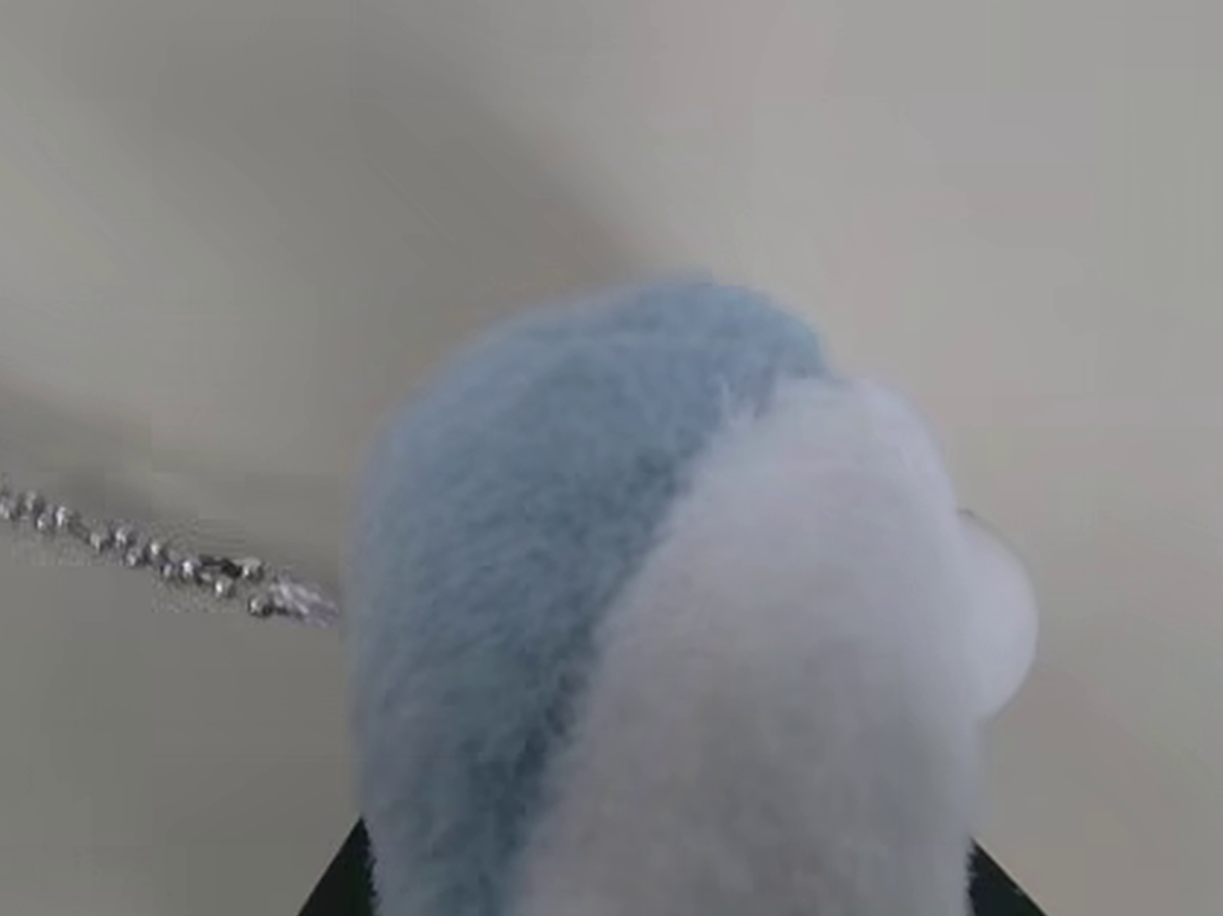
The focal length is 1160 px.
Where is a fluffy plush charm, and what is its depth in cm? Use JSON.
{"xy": [687, 792], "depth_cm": 6.0}
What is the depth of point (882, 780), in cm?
6.2
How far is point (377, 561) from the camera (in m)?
0.073
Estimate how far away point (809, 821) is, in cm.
6.0
